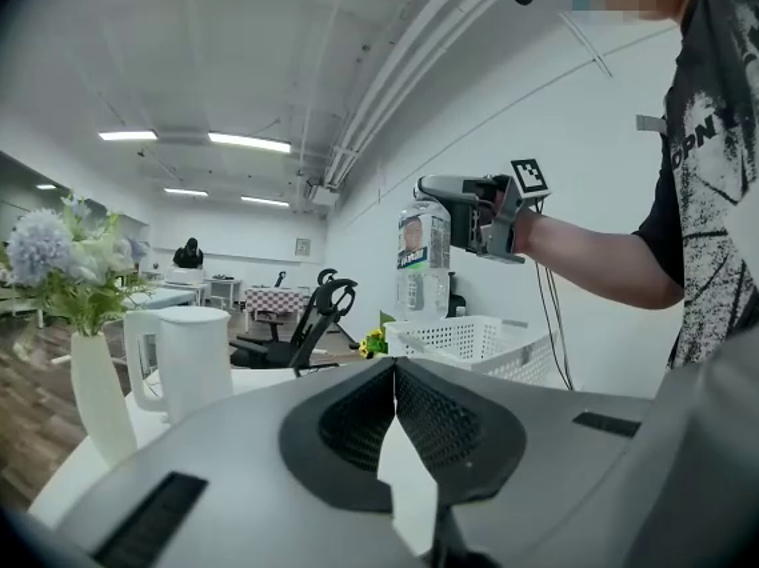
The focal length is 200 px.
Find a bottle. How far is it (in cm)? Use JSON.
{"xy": [424, 220], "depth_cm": 24.9}
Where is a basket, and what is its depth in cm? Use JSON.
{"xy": [490, 346], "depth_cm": 54.8}
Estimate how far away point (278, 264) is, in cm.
555.8
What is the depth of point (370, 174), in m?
3.099
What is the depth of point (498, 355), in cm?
25.4
